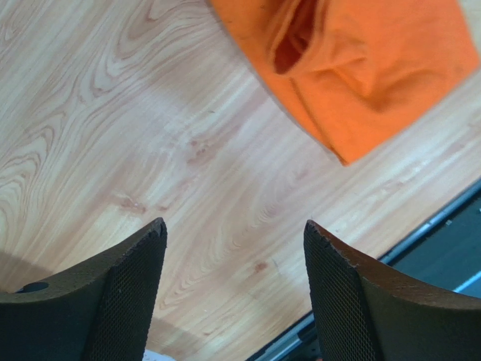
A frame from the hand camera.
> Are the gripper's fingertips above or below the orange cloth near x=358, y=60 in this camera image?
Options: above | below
below
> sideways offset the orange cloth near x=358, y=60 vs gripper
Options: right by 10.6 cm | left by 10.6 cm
right by 10.6 cm
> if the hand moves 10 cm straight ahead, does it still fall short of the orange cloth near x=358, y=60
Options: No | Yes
Yes
